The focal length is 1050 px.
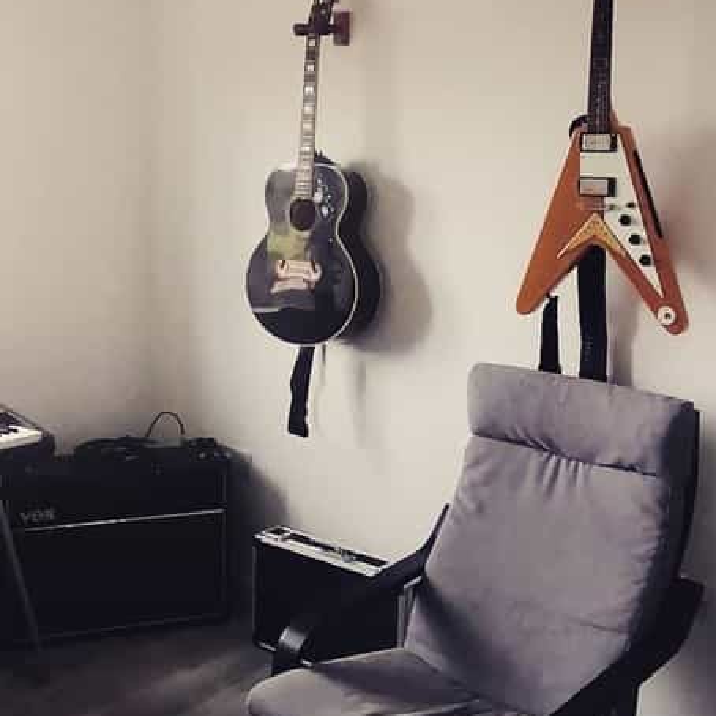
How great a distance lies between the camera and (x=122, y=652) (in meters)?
3.29

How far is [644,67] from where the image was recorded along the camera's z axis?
2.48 metres

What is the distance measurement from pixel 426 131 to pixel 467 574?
1200 mm

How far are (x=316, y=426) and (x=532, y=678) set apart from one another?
3.83 feet

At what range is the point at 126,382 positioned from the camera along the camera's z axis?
12.4 ft

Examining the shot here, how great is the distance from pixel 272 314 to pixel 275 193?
372mm

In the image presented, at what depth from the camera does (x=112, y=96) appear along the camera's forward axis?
11.6 feet

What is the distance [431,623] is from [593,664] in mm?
422

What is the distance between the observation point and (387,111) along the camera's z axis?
2.98 meters

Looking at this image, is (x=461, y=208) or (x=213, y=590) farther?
(x=213, y=590)

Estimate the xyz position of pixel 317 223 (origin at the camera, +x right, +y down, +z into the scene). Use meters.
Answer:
(-0.12, -0.40, 3.05)

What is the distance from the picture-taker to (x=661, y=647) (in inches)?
89.7

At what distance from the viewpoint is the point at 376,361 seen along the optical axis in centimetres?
314

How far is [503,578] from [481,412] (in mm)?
404

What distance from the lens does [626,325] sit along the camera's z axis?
8.59 feet

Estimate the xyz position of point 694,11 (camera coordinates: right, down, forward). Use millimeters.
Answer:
(785, -810, 2387)

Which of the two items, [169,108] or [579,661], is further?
[169,108]

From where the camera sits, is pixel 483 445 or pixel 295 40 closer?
pixel 483 445

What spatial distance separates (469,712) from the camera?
2375mm

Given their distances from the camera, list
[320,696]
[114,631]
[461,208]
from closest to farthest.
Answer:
[320,696] → [461,208] → [114,631]

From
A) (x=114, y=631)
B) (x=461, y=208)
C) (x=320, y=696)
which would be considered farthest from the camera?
(x=114, y=631)

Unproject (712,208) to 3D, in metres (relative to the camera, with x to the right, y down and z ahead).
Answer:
(0.83, -0.35, 2.44)

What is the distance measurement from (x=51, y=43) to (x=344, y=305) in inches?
52.8
